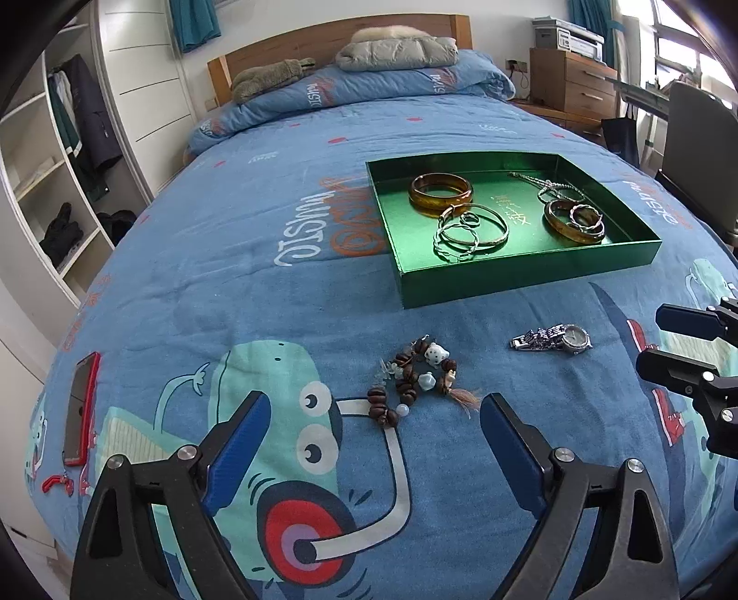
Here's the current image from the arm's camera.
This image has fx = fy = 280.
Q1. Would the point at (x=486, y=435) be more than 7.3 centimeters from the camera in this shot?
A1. Yes

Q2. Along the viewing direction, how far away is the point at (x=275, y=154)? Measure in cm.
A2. I'd say 54.6 centimeters.

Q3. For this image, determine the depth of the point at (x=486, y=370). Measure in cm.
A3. The camera is 17.1 centimeters from the point at (x=486, y=370).

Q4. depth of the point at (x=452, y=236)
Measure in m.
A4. That's 0.249 meters.

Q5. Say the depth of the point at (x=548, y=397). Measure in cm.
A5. I'd say 15.2 centimeters.

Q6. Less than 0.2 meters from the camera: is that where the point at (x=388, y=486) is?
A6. Yes

